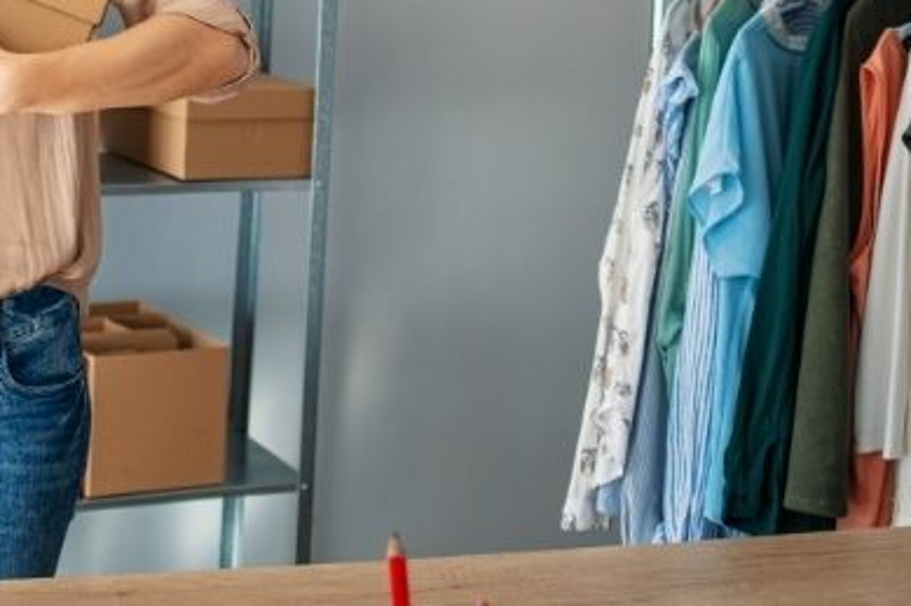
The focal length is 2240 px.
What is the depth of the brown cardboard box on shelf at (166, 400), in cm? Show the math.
Opposite edges: (137, 300), (137, 495)
Real size ≈ 29.3 cm
Size in the image = 495 − 300 = 195 px
Depth = focal length × real size ÷ size in the image = 2240 × 29.3 ÷ 195 = 336.6 cm
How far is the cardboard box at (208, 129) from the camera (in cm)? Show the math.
Opposite edges: (101, 131), (314, 126)
Real size ≈ 32.3 cm
Size in the image = √((314 − 101)² + (131 − 126)²) = 213 px
Depth = focal length × real size ÷ size in the image = 2240 × 32.3 ÷ 213 = 339.7 cm
